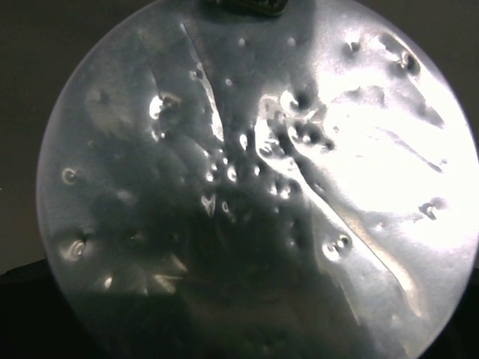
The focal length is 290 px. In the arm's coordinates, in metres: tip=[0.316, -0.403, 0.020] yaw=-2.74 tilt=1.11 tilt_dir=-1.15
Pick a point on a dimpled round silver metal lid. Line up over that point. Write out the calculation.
Dimpled round silver metal lid: pixel (258, 194)
Spot straight below the gripper: (245, 217)
Offset right in the picture ≈ 0.006 m
Offset up in the picture ≈ -0.007 m, after correcting for the viewing angle (in raw pixels, the point is above the landing spot)
Picture right, in the arm's axes = (cos(yaw), sin(yaw)) = (cos(-2.74), sin(-2.74)) = (-0.920, -0.391)
Picture up, in the arm's axes = (-sin(yaw), cos(yaw)) = (0.391, -0.920)
Move = offset right × picture right + offset up × picture up = 0.006 × (-0.920, -0.391) + (-0.007) × (0.391, -0.920) = (-0.008, 0.004) m
Goal = tip + move = (0.316, -0.403) + (-0.008, 0.004) = (0.308, -0.399) m
Length of the move = √((-0.008)² + 0.004²) = 0.009 m
Already lined up (within 0.02 m)? 0.009 < 0.02, so yes
